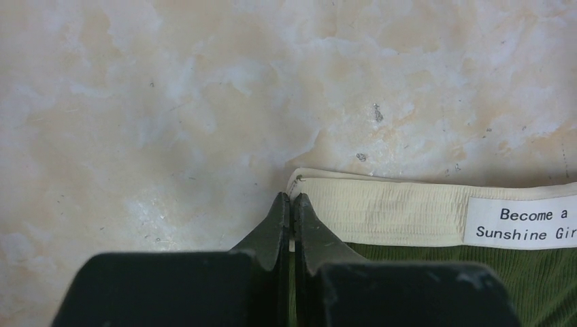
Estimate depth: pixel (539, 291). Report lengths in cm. It's about 17.3 cm away.
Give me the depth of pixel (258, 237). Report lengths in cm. It's about 8.9 cm away.
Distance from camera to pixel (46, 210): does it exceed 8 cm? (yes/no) yes
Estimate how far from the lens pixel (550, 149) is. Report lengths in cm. Close to 17.4 cm.
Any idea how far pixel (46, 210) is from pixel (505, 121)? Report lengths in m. 0.255 m or so.
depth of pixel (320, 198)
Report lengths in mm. I'd say 159 mm.
